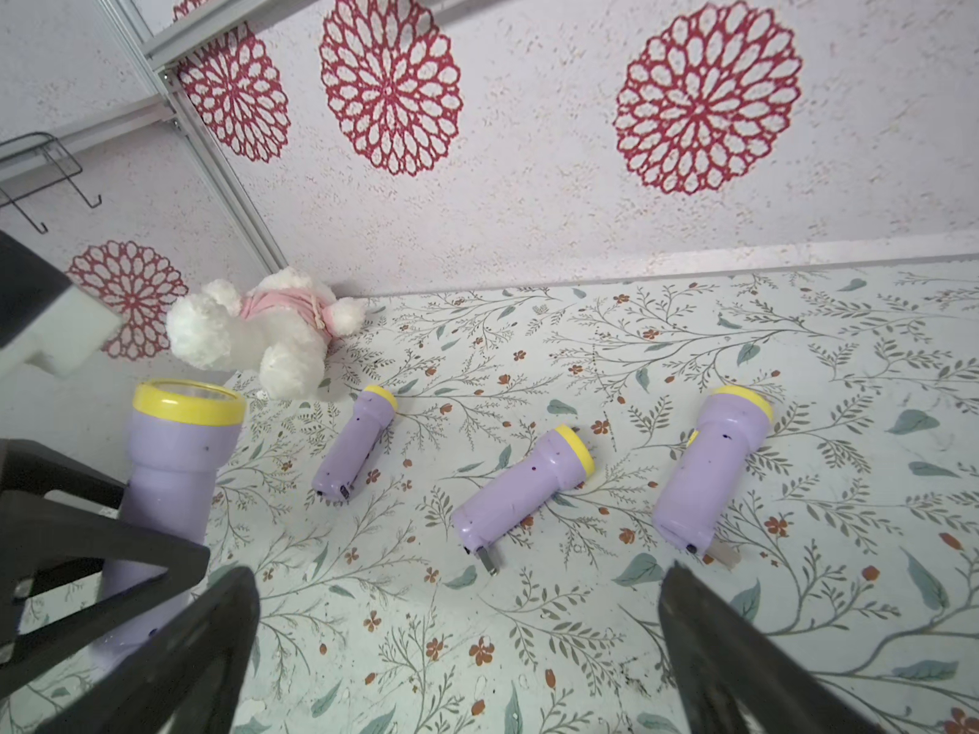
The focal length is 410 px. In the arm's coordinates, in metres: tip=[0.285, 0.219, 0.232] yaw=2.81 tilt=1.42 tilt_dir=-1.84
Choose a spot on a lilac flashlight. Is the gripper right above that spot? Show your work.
Lilac flashlight: pixel (557, 465)
Going straight down, the gripper lands: below the image
Gap right in the image ≈ 0.014 m
Gap up in the image ≈ 0.174 m
Image right, in the arm's axes = (cos(yaw), sin(yaw)) = (cos(2.81), sin(2.81)) = (-0.946, 0.326)
Image up, in the arm's axes = (-sin(yaw), cos(yaw)) = (-0.326, -0.946)
Move = gap right · image right + gap up · image up = 0.014 · (-0.946, 0.326) + 0.174 · (-0.326, -0.946) = (-0.070, -0.160) m
Goal = tip + move = (0.285, 0.219) + (-0.070, -0.160) = (0.215, 0.059) m
Length of the move = √((-0.070)² + (-0.160)²) = 0.175 m
Lined up (within 0.02 m)? 0.175 ≥ 0.02, so no
